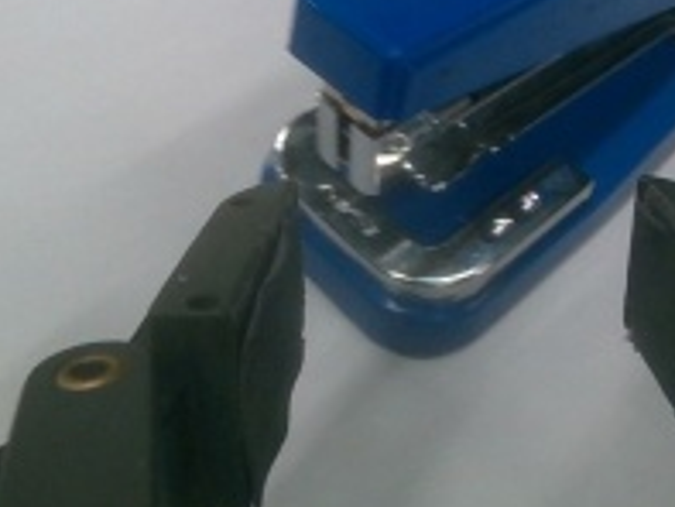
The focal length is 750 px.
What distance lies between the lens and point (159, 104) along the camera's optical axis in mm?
179

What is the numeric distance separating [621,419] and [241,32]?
13.2 centimetres

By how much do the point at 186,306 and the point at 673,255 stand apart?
5.5cm

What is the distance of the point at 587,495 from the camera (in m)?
0.125

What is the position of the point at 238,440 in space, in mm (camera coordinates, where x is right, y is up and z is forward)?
(-9, -18, 74)

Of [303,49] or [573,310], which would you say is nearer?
[303,49]

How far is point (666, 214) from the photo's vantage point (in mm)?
87

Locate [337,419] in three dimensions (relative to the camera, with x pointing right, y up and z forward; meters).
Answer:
(0.000, -0.029, 0.134)

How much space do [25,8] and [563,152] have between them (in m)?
0.146

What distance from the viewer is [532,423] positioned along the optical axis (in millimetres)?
132

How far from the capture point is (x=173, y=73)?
0.607ft

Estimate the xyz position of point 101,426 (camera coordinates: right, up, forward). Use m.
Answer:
(-0.019, -0.014, 0.063)

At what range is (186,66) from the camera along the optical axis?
18.7 cm

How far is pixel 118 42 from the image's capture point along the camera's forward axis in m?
0.192

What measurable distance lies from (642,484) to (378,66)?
83mm

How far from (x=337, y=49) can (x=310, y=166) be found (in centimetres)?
3.8

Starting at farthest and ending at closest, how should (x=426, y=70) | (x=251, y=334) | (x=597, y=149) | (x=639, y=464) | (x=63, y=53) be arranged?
(x=63, y=53) > (x=597, y=149) > (x=639, y=464) > (x=426, y=70) > (x=251, y=334)

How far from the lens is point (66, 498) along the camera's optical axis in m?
0.057

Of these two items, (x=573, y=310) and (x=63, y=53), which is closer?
(x=573, y=310)

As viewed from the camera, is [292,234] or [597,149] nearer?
[292,234]

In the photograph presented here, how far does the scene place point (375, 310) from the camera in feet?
0.450

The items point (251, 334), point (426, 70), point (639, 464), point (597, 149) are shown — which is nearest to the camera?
point (251, 334)
